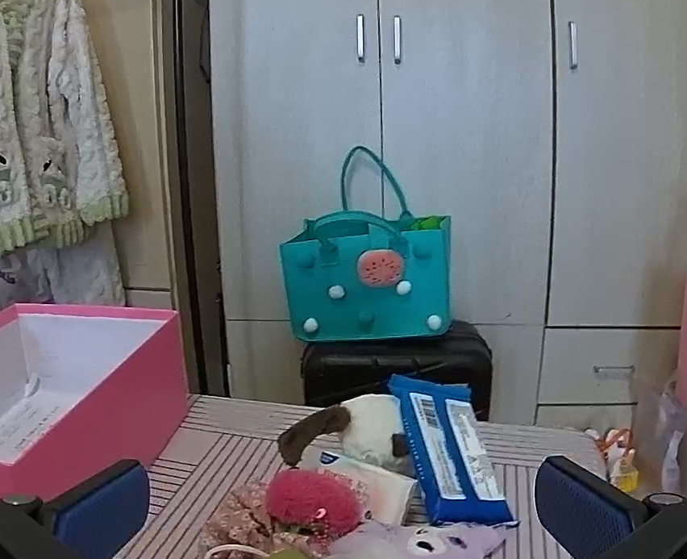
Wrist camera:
Prompt: How far is the surface at (667, 253) from where the picture was taken?
Response: about 1.17 m

Prompt: For the blue packet at pixel (458, 456) and the fuzzy purple plush toy at pixel (442, 556), whose distance to the camera is larger?
Response: the blue packet

Prompt: Distance, the fuzzy purple plush toy at pixel (442, 556) to the wardrobe at pixel (454, 60)?
Response: about 1.01 m

Prompt: Estimate the distance from the camera to the wardrobe at pixel (454, 60).
Response: about 1.13 m

Prompt: What's the depth to the surface at (324, 496)?
Response: about 0.37 m

